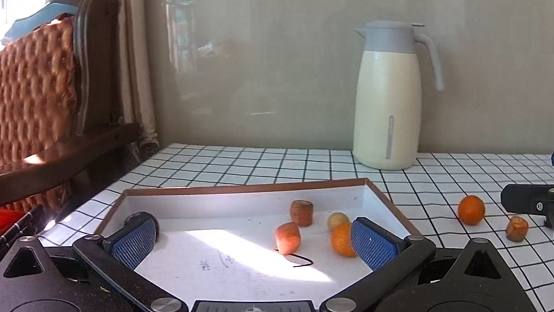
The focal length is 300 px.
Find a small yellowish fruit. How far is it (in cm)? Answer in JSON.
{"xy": [337, 220], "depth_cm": 32.7}
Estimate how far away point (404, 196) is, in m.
0.413
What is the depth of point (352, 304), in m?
0.061
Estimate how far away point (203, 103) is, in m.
0.701
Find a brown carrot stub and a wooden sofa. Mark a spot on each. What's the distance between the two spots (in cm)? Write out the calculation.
Brown carrot stub: at (301, 213), depth ≈ 35.1 cm
Wooden sofa: at (35, 111), depth ≈ 56.5 cm
Difference in the image plane ≈ 59.7 cm
Depth difference = 56.5 − 35.1 = 21.4 cm
Total distance = √(difference in the image plane² + depth difference²) = √(59.7² + 21.4²) = 63.4 cm
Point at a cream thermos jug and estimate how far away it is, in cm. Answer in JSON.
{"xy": [388, 99], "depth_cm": 47.1}
